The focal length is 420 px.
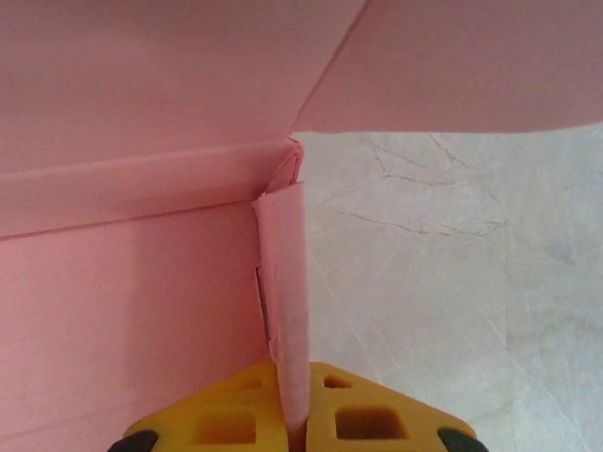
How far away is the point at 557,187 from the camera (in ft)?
0.448

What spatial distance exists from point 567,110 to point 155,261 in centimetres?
13.5

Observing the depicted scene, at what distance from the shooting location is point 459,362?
128 millimetres

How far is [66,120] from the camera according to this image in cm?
8.7

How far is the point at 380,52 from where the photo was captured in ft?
0.358

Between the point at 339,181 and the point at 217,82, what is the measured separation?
39mm

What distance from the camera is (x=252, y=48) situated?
0.312 feet

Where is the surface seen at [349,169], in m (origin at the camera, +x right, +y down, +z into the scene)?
(0.013, -0.015, 0.111)

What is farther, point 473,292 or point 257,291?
point 473,292

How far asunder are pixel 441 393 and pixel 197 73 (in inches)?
4.46

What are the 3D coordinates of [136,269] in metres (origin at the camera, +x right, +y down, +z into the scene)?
(-0.038, 0.010, 0.094)

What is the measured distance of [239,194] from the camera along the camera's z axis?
0.339 ft

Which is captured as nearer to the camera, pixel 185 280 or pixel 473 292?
pixel 185 280

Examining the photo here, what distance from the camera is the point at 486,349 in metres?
0.131

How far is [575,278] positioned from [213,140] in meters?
0.128

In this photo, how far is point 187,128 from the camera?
0.095 m
